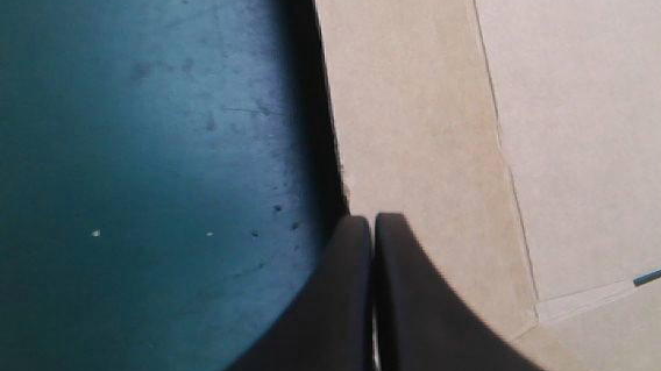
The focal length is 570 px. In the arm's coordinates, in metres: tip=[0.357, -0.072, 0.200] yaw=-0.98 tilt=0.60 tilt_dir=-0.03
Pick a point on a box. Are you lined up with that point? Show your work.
Box: at (559, 65)
Going straight down, the gripper lands at: (260, 218)
Offset right in the picture ≈ 0.155 m
Offset up in the picture ≈ 0.069 m
Picture right, in the arm's axes = (cos(yaw), sin(yaw)) = (cos(-0.98), sin(-0.98)) = (0.557, -0.830)
Picture up, in the arm's axes = (-sin(yaw), cos(yaw)) = (0.830, 0.557)
Move = offset right × picture right + offset up × picture up = 0.155 × (0.557, -0.830) + 0.069 × (0.830, 0.557) = (0.144, -0.090) m
Goal = tip + move = (0.357, -0.072) + (0.144, -0.090) = (0.501, -0.162) m
Length of the move = √(0.144² + (-0.090)²) = 0.170 m
Lined up (within 0.02 m)? 0.170 ≥ 0.02, so no
